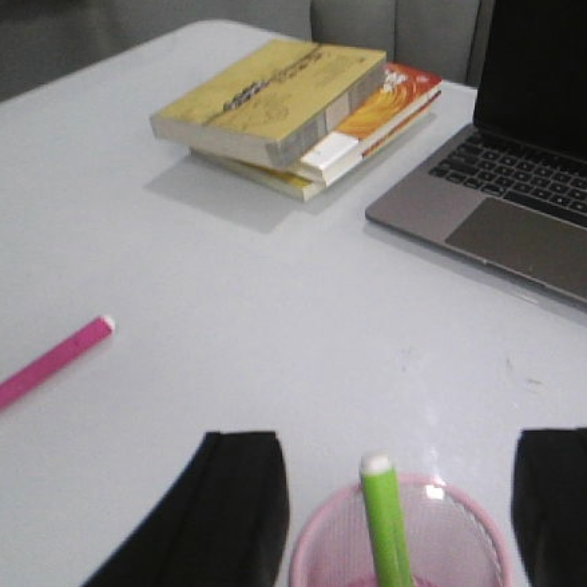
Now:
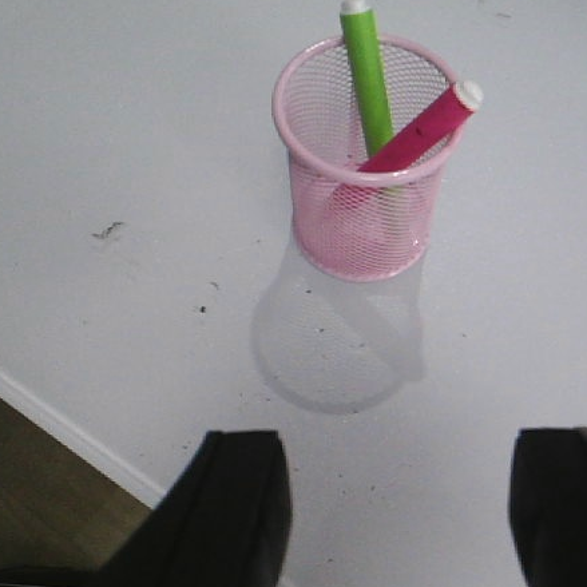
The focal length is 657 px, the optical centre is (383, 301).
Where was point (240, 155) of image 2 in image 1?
hidden
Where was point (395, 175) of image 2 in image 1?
out of view
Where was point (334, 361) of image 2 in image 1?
out of view
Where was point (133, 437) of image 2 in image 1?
out of view
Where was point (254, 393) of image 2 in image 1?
out of view
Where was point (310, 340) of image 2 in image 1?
out of view
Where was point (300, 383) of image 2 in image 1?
out of view
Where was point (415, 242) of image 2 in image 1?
out of view
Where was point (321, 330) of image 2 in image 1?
out of view
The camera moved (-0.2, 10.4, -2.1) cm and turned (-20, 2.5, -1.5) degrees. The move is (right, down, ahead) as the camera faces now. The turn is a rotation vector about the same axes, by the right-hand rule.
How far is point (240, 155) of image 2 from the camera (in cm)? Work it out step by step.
Match in image 1: hidden, so can't triangulate
Depth by eye ≈ 40.8 cm
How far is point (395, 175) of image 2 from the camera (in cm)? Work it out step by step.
Match in image 1: out of view, so can't triangulate
Depth by eye ≈ 28.5 cm
